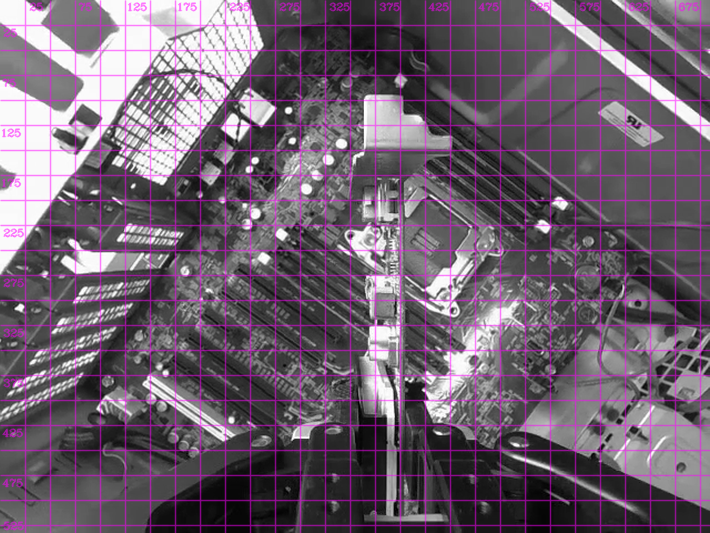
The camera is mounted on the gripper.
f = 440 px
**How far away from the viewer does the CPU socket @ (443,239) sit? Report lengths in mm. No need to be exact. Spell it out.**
three hundred twenty-one millimetres

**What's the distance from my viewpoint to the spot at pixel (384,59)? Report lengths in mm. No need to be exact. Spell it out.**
three hundred eighteen millimetres

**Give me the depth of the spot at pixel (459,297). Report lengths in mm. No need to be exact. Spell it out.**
three hundred twenty-four millimetres

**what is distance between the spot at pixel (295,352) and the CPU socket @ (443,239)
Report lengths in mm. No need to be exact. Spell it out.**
one hundred thirty-six millimetres

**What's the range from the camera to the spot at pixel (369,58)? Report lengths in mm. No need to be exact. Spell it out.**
three hundred seventeen millimetres

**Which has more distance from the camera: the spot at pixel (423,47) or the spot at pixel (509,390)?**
the spot at pixel (509,390)

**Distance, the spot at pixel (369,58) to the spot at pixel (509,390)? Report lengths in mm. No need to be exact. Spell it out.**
two hundred sixty-seven millimetres

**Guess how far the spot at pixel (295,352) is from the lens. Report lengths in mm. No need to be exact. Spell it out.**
three hundred twenty-one millimetres

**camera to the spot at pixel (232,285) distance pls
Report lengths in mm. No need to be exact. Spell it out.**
three hundred twenty millimetres

